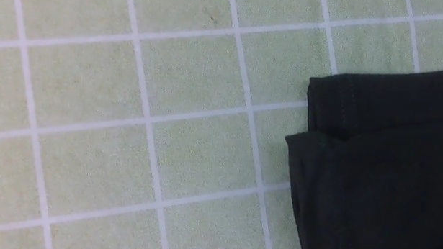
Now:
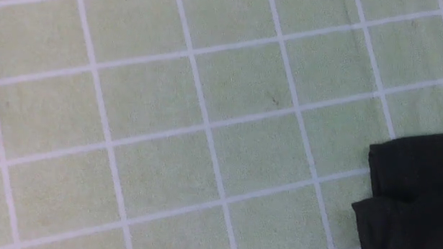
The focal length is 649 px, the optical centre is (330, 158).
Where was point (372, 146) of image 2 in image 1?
[312, 79]
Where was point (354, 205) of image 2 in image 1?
[288, 138]
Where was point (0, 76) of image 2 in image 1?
out of view
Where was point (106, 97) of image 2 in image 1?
out of view
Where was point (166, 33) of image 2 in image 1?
out of view
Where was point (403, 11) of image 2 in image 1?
out of view
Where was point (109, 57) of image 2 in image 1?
out of view
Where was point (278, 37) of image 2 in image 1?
out of view
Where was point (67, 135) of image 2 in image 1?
out of view
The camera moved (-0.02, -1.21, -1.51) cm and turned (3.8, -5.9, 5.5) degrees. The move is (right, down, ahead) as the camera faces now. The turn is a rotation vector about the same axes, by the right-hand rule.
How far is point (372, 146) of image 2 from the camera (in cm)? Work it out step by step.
In image 1: (312, 79)
Lens distortion: small
With the camera's turn undone = (312, 79) rotated by (-3.8, 5.9, -5.5) degrees = (373, 121)
Disparity in y = 121 - 146 = -25 px
Pixels from centre = 121 - 158 = -37 px
Depth = (focal length * move down - pixels from centre * move ahead) / disparity = (649 * (-1.21) - (-37) * (-1.51)) / (-25) = (-785.29 - 55.87) / (-25) = -841.16 / (-25) = 33.6 cm
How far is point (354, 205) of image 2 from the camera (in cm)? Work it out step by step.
In image 1: (288, 138)
Lens distortion: small
With the camera's turn undone = (288, 138) rotated by (-3.8, 5.9, -5.5) degrees = (355, 182)
Disparity in y = 182 - 205 = -23 px
Pixels from centre = 182 - 158 = 24 px
Depth = (focal length * move down - pixels from centre * move ahead) / disparity = (649 * (-1.21) - 24 * (-1.51)) / (-23) = (-785.29 - (-36.24)) / (-23) = -749.05 / (-23) = 32.6 cm
